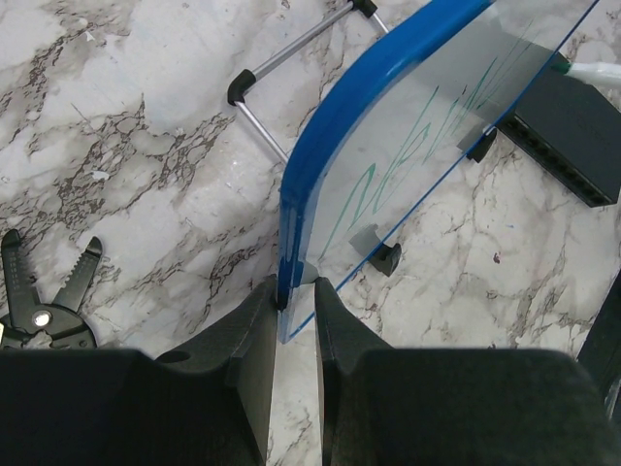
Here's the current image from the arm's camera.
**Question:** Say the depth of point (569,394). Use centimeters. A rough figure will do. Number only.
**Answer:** 3

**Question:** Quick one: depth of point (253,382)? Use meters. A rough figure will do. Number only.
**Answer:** 0.09

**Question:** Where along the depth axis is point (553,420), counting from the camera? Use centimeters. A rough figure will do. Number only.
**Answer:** 3

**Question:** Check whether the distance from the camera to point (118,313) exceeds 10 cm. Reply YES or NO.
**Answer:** YES.

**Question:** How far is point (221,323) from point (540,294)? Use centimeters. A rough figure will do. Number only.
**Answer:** 36

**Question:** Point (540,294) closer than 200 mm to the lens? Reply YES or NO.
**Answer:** NO.

